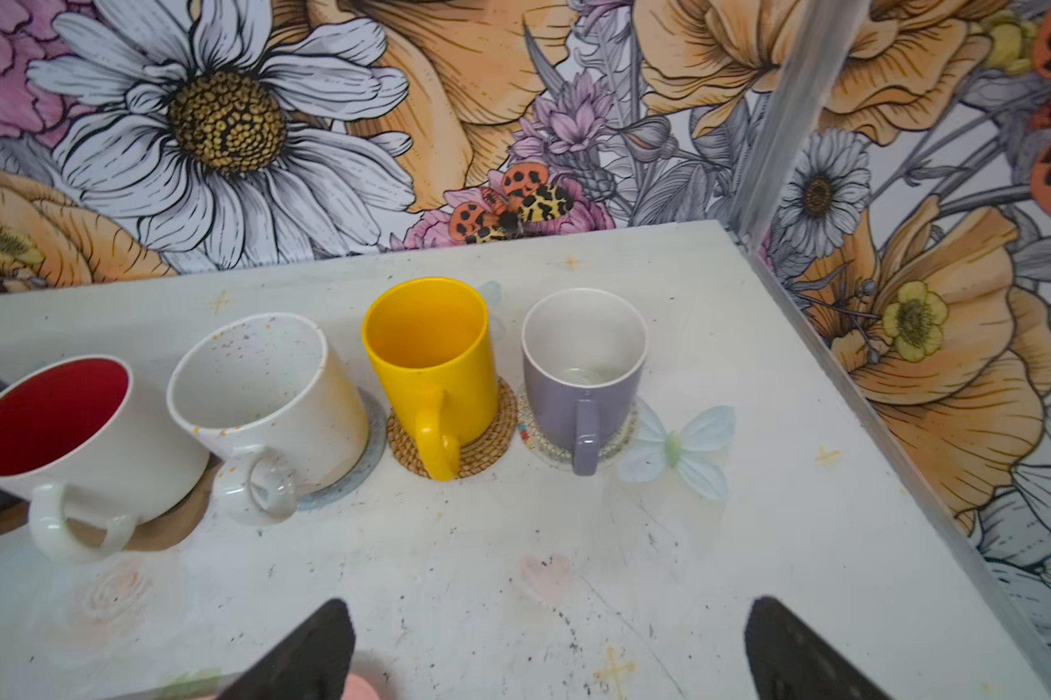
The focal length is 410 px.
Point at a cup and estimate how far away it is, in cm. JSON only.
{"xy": [583, 336], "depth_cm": 33.0}
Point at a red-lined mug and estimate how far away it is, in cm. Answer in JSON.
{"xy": [115, 474], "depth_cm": 25.3}
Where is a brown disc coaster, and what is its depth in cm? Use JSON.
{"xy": [481, 453], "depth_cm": 32.5}
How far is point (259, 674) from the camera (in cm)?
7.0
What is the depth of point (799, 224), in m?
0.480
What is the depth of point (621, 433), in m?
0.337
